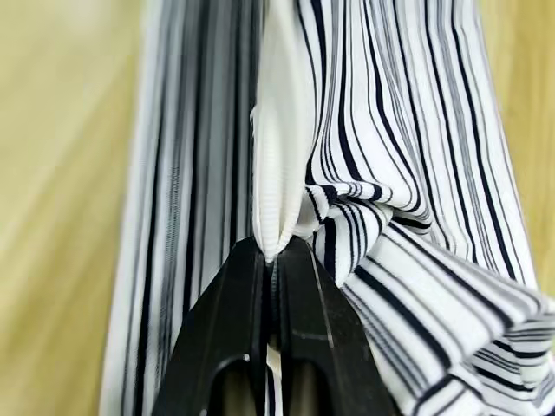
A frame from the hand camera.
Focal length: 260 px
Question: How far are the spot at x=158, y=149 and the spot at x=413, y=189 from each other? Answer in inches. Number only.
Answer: 5.0

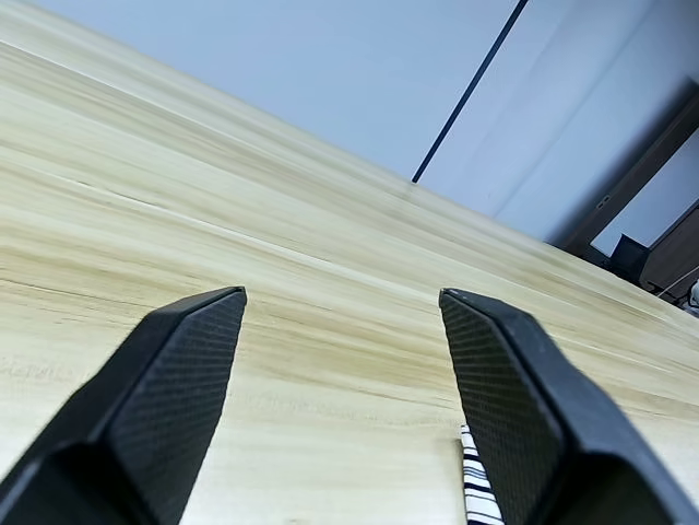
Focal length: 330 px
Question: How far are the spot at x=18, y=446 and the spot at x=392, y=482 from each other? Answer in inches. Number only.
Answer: 6.5

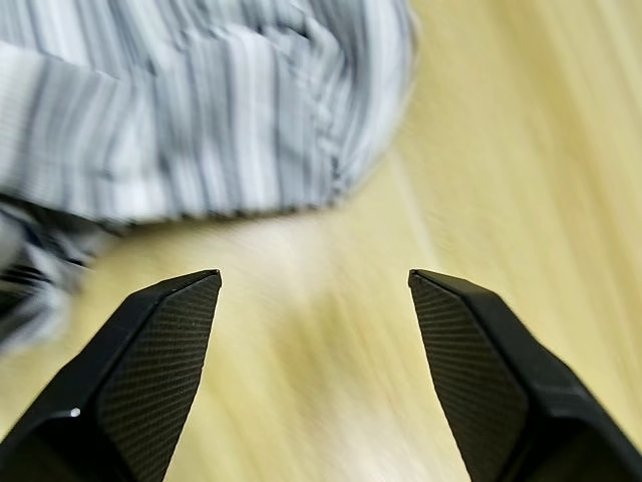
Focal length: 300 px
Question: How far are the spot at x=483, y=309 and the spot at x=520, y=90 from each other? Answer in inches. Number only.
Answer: 6.7

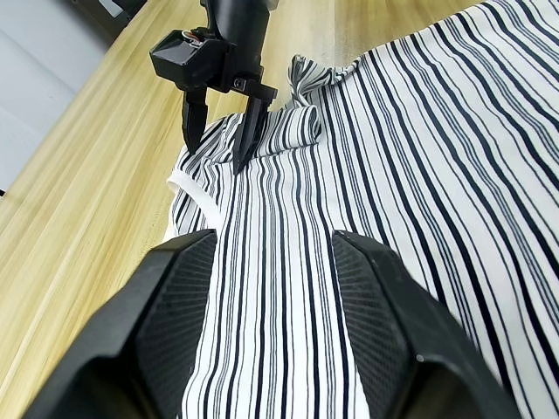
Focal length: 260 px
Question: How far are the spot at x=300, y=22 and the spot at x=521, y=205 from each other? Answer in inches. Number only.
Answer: 15.1

